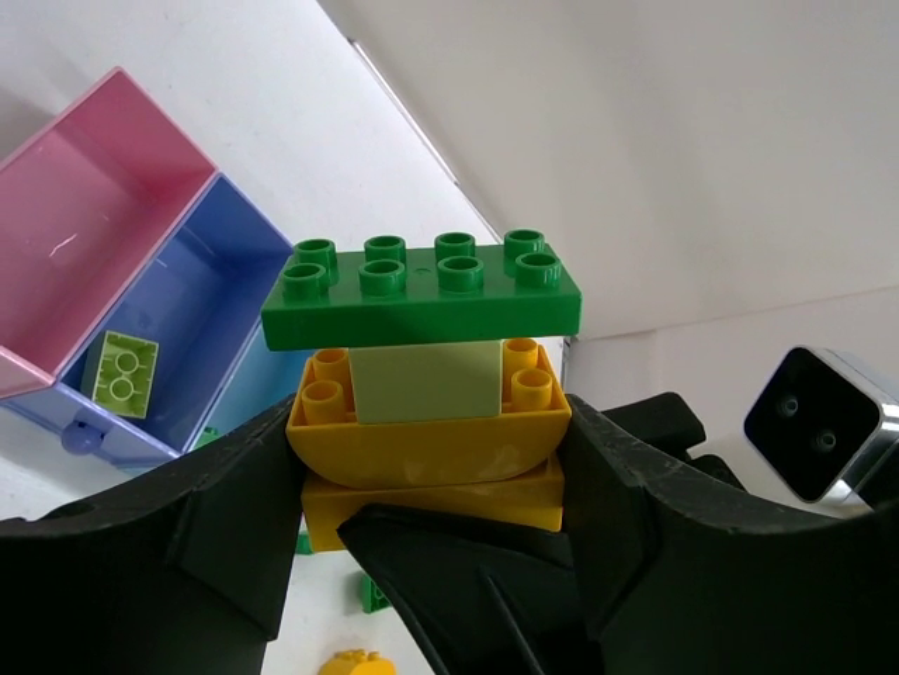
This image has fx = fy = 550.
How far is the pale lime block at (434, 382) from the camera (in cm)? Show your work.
True span ~ 3.2 cm
Endpoints: (353, 387), (502, 378)
Span in pixels = sqrt((502 - 353)**2 + (387 - 378)**2) = 149 px
Depth = focal length * true span / span in pixels = 550 * 3.2 / 149 = 11.8 cm
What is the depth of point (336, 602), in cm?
45.9
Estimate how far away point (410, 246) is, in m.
0.63
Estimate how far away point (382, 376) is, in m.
0.12
